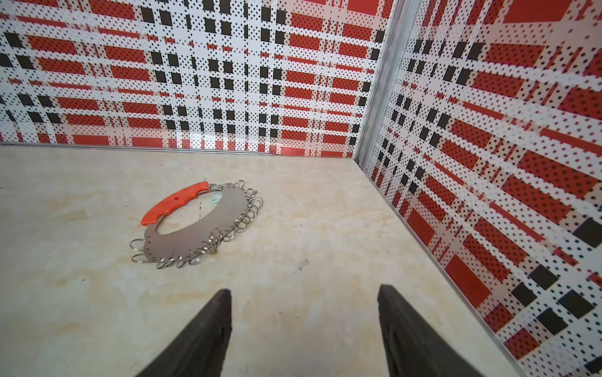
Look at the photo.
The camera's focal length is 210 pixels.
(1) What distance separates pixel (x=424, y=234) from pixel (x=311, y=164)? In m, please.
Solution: 0.280 m
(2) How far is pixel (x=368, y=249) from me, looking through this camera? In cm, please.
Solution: 32.2 cm
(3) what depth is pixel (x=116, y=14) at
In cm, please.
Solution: 39.1 cm
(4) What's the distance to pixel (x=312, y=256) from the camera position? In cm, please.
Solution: 29.8 cm
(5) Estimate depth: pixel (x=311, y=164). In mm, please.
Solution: 519 mm
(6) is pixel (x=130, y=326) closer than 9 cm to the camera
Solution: Nope
